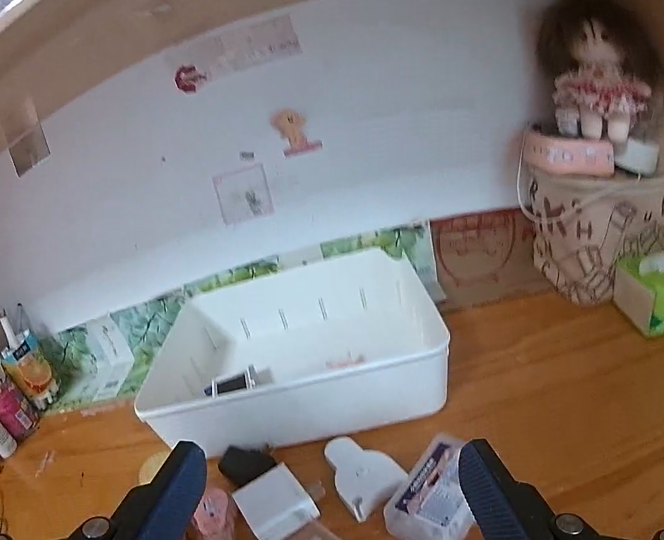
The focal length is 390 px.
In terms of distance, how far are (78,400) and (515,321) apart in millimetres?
696

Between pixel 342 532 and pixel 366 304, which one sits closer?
pixel 342 532

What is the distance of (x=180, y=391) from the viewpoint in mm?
433

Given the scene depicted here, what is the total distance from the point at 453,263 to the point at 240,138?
35.2 centimetres

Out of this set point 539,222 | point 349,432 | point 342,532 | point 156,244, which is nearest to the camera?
point 342,532

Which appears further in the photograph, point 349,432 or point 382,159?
point 382,159

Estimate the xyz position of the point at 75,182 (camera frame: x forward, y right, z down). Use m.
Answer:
(0.492, -0.385, -0.151)

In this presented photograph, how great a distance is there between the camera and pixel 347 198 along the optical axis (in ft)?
1.734

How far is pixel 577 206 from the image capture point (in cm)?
39.7

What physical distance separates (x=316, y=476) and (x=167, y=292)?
1.246 feet

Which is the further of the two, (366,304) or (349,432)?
(366,304)

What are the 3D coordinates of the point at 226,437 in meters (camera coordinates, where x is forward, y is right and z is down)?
(0.343, -0.103, 0.159)

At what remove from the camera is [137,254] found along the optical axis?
543 millimetres

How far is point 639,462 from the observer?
0.226 meters

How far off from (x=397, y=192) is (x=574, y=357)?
1.020ft

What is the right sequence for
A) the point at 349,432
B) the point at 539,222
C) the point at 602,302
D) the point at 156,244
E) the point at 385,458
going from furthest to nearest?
the point at 156,244
the point at 539,222
the point at 602,302
the point at 349,432
the point at 385,458

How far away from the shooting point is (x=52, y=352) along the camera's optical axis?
1.972 feet

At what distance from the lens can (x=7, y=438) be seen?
1.471 feet

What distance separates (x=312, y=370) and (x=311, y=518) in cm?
20.9

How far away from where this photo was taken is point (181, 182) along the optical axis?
1.664 feet

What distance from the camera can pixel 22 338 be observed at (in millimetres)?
524

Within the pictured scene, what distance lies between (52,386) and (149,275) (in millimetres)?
300

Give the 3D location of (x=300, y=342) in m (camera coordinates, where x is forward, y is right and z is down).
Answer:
(0.525, -0.044, 0.098)
